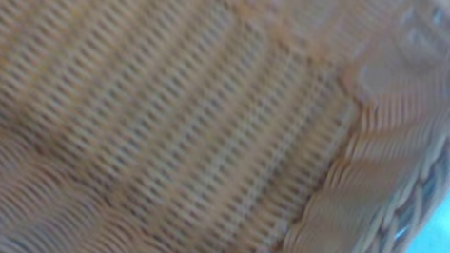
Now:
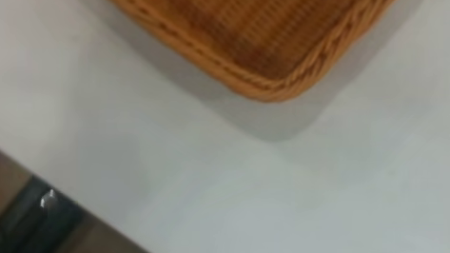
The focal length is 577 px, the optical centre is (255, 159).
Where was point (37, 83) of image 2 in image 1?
out of view
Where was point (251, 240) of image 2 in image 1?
out of view
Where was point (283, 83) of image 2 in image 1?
out of view
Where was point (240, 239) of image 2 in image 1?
out of view
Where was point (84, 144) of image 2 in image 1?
out of view
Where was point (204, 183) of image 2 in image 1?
out of view
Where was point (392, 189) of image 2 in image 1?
out of view
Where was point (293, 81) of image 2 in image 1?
out of view
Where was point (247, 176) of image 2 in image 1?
out of view
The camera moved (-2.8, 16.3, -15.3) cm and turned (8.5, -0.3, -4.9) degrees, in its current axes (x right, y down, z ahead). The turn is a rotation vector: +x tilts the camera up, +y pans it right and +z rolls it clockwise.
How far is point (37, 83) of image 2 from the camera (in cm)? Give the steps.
In image 1: out of view, so can't triangulate
Depth ≈ 45.2 cm
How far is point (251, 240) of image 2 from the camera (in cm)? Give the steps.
In image 1: out of view, so can't triangulate
Depth ≈ 42.3 cm
